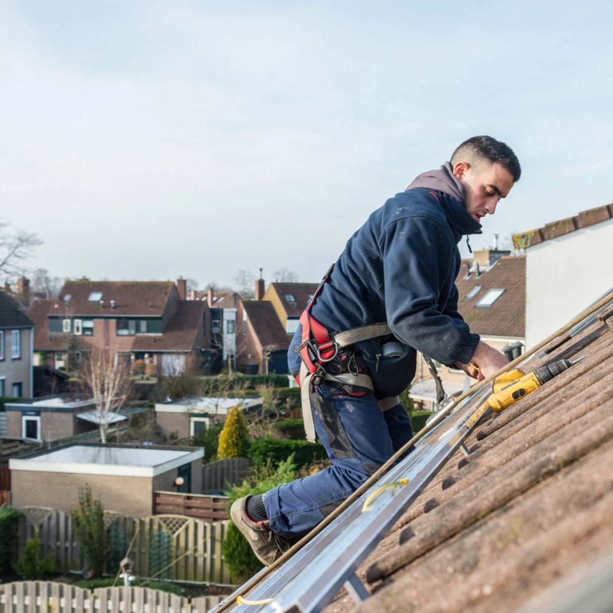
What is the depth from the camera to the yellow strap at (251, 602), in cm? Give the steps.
Opposite edges: (235, 598), (271, 601)
Physical size parallel to the image plane ≈ 11.9 cm
Size in pixels = √((271 - 235)² + (601 - 598)²) = 36 px
Focal length ≈ 670 px
Distance = focal length × physical size / size in pixels = 670 × 11.9 / 36 = 221.5 cm
